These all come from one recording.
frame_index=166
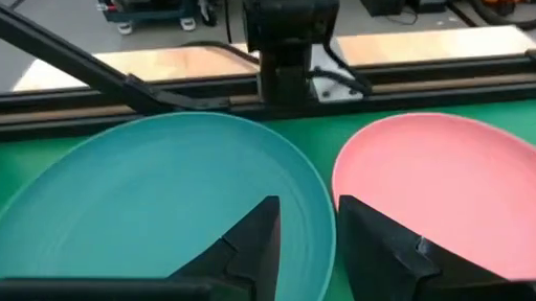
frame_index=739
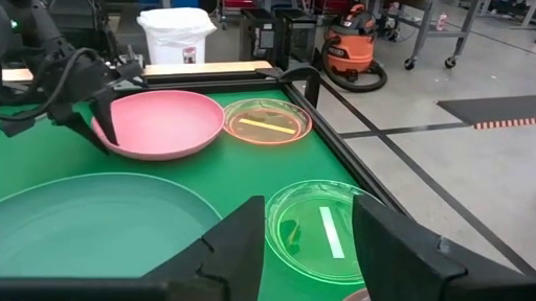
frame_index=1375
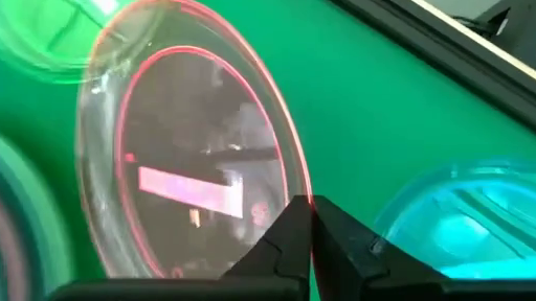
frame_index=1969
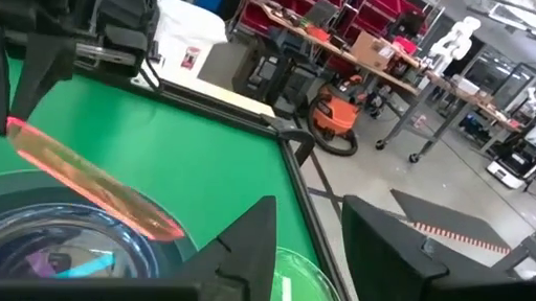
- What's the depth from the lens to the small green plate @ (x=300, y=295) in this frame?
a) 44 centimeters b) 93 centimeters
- a)
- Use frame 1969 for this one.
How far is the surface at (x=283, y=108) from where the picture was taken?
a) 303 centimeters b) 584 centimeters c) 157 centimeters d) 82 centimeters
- a)
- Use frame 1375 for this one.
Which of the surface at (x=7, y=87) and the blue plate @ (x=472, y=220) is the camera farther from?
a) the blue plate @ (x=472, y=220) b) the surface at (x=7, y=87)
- b)
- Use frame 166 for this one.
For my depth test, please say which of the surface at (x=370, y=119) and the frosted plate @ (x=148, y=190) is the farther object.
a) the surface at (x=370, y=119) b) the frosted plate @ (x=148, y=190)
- a)
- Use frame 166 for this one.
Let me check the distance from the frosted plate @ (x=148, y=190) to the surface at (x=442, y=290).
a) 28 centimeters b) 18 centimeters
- a)
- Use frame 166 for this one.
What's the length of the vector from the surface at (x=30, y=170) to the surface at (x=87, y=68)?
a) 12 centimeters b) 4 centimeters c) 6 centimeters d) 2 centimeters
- a)
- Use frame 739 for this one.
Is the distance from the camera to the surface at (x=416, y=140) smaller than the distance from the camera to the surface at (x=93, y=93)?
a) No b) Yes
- a)
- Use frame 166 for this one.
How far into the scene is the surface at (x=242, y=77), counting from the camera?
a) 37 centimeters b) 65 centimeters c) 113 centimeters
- a)
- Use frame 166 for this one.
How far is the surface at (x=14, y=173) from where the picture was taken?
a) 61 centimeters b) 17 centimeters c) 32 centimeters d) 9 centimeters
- c)
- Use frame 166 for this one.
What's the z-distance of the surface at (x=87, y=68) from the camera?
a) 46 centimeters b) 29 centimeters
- b)
